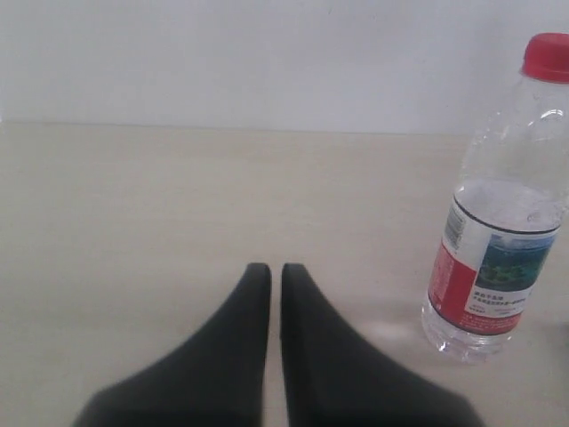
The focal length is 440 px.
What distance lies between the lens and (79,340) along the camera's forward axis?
0.34 m

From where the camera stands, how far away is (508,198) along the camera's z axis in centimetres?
25.4

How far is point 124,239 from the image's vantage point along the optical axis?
0.44 m

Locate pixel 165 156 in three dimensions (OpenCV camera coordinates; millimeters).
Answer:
(-162, -52, 605)

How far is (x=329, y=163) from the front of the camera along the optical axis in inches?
23.49

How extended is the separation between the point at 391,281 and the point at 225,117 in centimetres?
37.9

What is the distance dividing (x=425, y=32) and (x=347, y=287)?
0.38 metres

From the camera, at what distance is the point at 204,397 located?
5.4cm

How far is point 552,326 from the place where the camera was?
0.36 meters

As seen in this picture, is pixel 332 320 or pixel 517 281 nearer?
pixel 332 320

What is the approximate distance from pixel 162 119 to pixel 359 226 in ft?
1.20

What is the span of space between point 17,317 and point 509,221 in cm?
36.8

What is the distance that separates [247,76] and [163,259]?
1.046 feet

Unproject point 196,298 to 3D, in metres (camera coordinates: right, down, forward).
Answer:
(-0.074, 0.090, 0.375)

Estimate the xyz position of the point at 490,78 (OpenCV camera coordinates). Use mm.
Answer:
(292, -162, 621)

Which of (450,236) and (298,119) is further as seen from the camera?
(298,119)

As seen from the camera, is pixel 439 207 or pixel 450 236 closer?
pixel 450 236

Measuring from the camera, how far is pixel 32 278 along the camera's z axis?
393 millimetres

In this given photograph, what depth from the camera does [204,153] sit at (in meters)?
0.61

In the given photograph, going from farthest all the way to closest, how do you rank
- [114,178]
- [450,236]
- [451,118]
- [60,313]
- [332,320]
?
[451,118]
[114,178]
[60,313]
[450,236]
[332,320]

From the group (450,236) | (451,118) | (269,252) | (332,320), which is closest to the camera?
(332,320)

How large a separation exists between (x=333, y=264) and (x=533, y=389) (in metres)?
0.18

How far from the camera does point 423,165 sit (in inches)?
23.47
